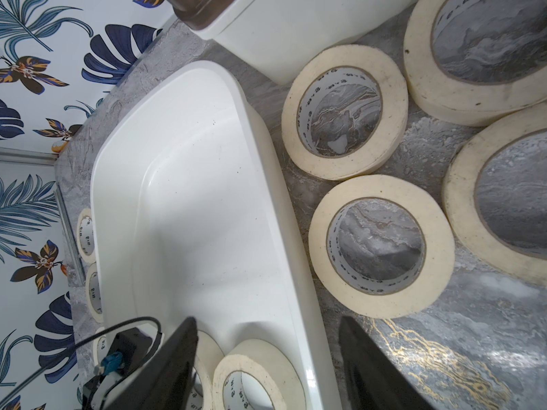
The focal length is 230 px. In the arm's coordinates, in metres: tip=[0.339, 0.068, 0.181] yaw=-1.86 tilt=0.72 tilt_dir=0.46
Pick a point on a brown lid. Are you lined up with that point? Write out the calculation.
Brown lid: at (197, 13)
Where the gripper would land, going straight down: (355, 258)
Gap right in the picture ≈ -0.079 m
Gap up in the picture ≈ 0.177 m
Picture right, in the arm's axes = (cos(yaw), sin(yaw)) = (cos(-1.86), sin(-1.86)) = (-0.285, -0.958)
Picture up, in the arm's axes = (-sin(yaw), cos(yaw)) = (0.958, -0.285)
Move = gap right * picture right + gap up * picture up = -0.079 * (-0.285, -0.958) + 0.177 * (0.958, -0.285) = (0.192, 0.025) m
Target = tip + move = (0.339, 0.068) + (0.192, 0.025) = (0.531, 0.093) m
Length of the move = sqrt(0.192^2 + 0.025^2) = 0.194 m
Lined up (within 0.02 m)? 0.194 >= 0.02, so no
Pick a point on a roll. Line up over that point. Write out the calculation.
Roll: at (336, 144)
Where the gripper would land, going straight down: (355, 258)
Gap right in the picture ≈ -0.017 m
Gap up in the picture ≈ 0.115 m
Picture right, in the arm's axes = (cos(yaw), sin(yaw)) = (cos(-1.86), sin(-1.86)) = (-0.285, -0.958)
Picture up, in the arm's axes = (-sin(yaw), cos(yaw)) = (0.958, -0.285)
Move = gap right * picture right + gap up * picture up = -0.017 * (-0.285, -0.958) + 0.115 * (0.958, -0.285) = (0.115, -0.016) m
Target = tip + move = (0.339, 0.068) + (0.115, -0.016) = (0.454, 0.052) m
Length of the move = sqrt(0.115^2 + (-0.016)^2) = 0.116 m
Already lined up (within 0.02 m)? 0.116 >= 0.02, so no
